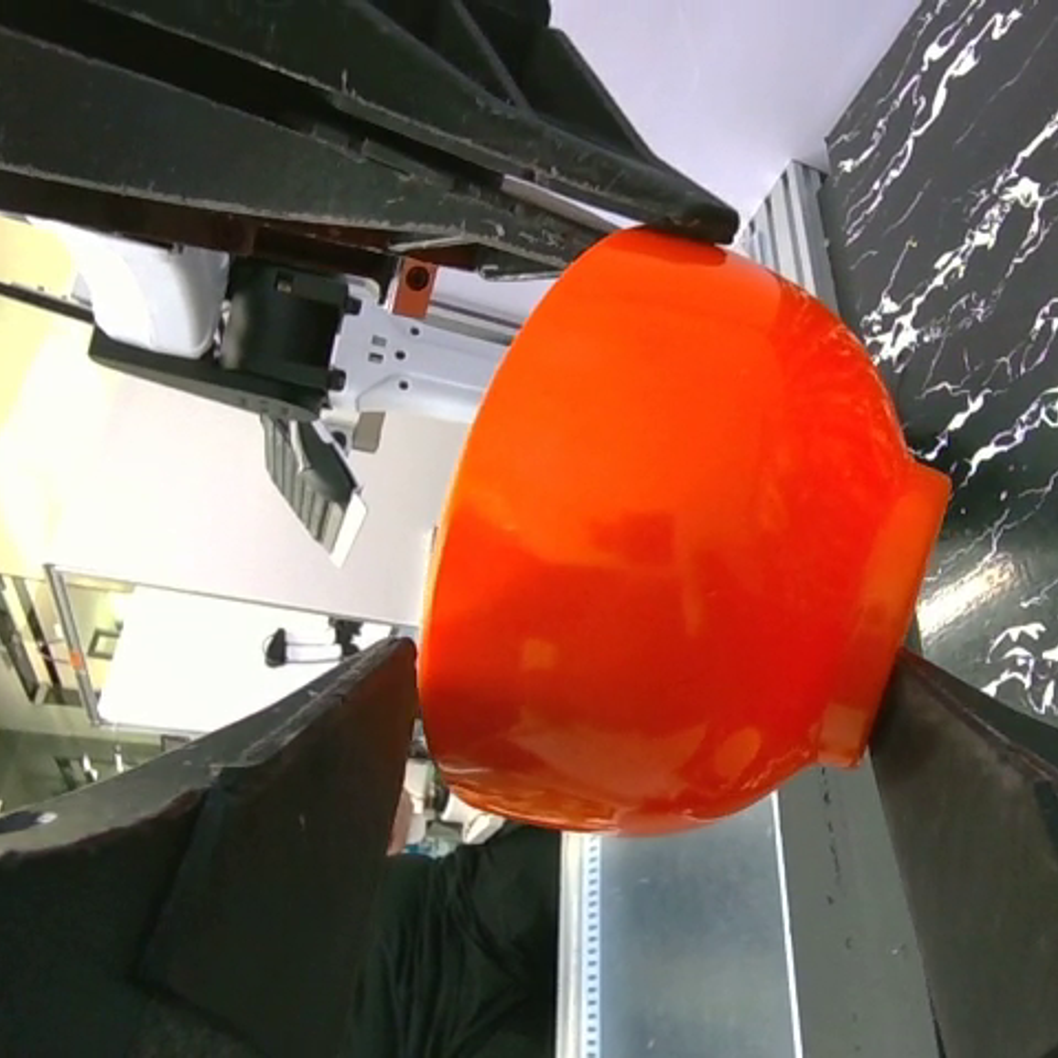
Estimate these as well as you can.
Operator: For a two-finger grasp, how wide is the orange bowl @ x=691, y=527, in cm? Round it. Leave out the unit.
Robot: 6
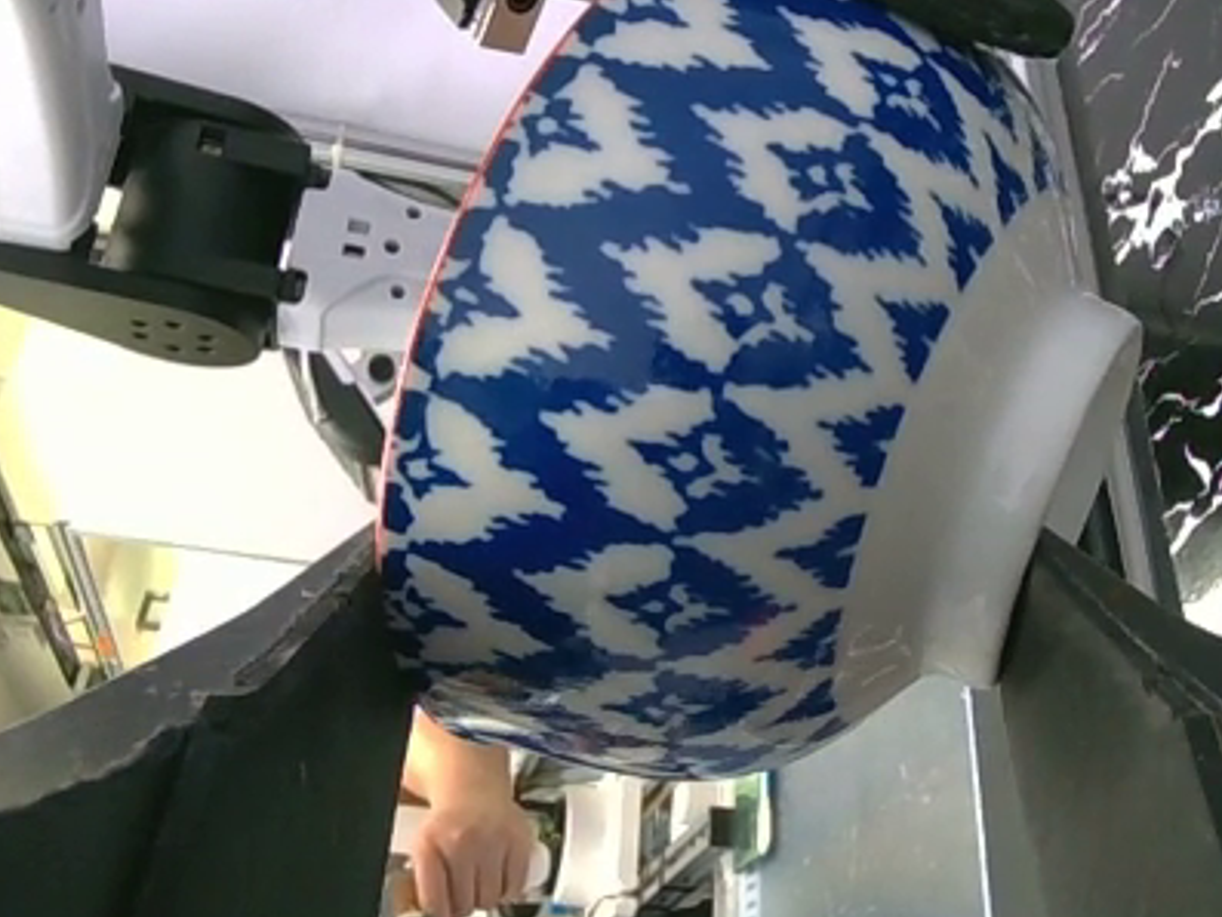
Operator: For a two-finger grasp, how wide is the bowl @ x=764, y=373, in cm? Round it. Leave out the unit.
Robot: 6
